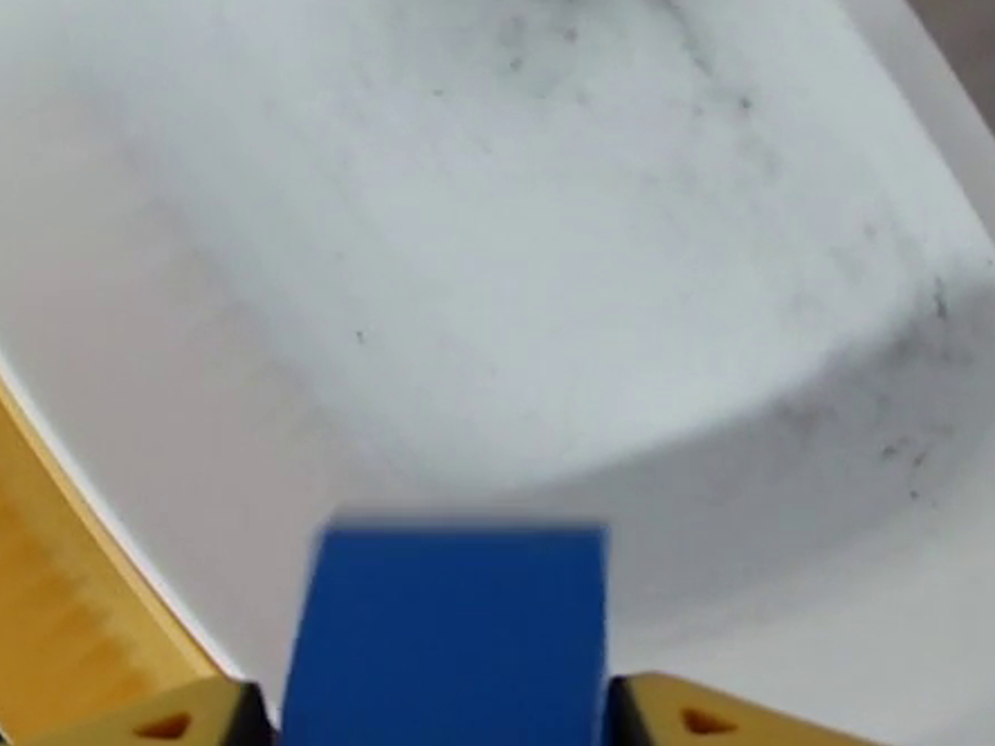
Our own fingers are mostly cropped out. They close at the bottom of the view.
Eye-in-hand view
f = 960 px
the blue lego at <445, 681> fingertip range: 1 cm
